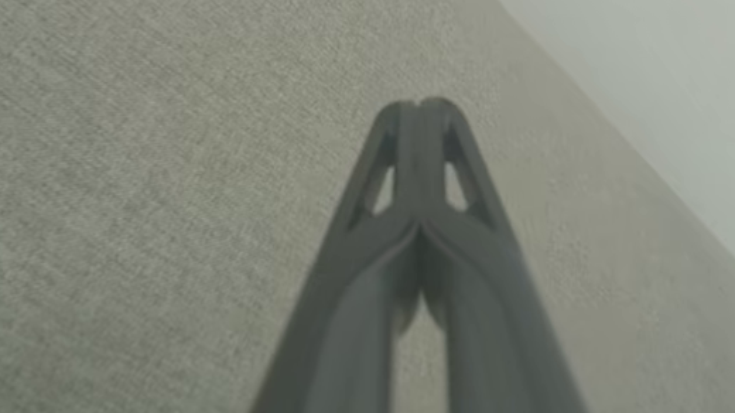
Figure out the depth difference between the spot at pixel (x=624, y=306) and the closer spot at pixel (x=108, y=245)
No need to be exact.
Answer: The spot at pixel (x=624, y=306) is farther by 0.18 metres.
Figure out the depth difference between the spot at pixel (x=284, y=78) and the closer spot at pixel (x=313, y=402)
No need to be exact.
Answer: The spot at pixel (x=284, y=78) is farther by 0.19 metres.
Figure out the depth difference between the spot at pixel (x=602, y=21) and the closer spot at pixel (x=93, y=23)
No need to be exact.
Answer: The spot at pixel (x=602, y=21) is farther by 0.47 metres.
